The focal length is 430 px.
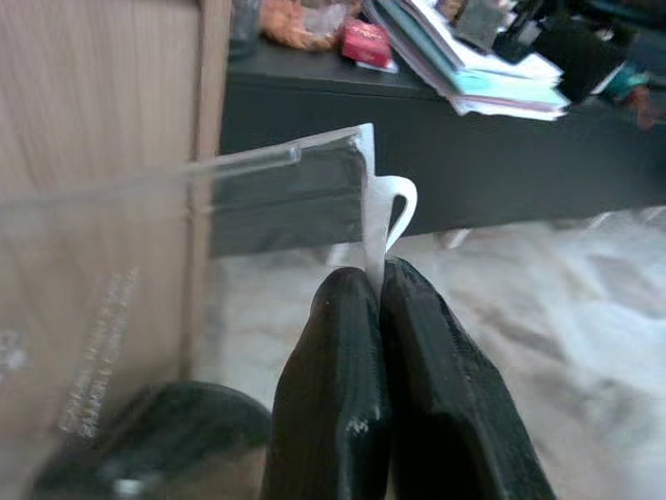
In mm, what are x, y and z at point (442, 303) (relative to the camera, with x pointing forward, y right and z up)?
(76, 19, -10)

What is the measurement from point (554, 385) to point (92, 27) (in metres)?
1.129

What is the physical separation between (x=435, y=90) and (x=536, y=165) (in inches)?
13.99

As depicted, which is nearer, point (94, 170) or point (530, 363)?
point (94, 170)

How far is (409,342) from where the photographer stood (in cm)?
6.5

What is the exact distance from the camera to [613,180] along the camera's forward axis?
993 mm

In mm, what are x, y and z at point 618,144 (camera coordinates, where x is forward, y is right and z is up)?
(864, 581, 220)

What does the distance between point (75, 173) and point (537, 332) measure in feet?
3.676

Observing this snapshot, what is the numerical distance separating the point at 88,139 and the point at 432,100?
437 millimetres

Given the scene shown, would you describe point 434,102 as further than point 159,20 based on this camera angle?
Yes

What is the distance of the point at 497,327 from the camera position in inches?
42.61

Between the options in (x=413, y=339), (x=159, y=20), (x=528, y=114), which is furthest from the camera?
(x=528, y=114)

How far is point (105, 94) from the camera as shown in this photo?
261 millimetres

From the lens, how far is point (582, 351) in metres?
1.127

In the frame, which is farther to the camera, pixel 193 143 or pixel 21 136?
pixel 193 143

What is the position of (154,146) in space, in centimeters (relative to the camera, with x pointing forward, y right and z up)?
(30.3, -13.3, 7.5)

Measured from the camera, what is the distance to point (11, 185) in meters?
0.290

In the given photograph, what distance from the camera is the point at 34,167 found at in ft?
0.924

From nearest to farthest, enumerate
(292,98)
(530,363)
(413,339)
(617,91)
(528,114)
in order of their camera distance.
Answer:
(413,339) → (292,98) → (528,114) → (617,91) → (530,363)

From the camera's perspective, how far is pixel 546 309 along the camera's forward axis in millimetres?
1183

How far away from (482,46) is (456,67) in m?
0.064

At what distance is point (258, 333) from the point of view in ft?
2.829

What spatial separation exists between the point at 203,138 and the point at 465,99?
37.8cm
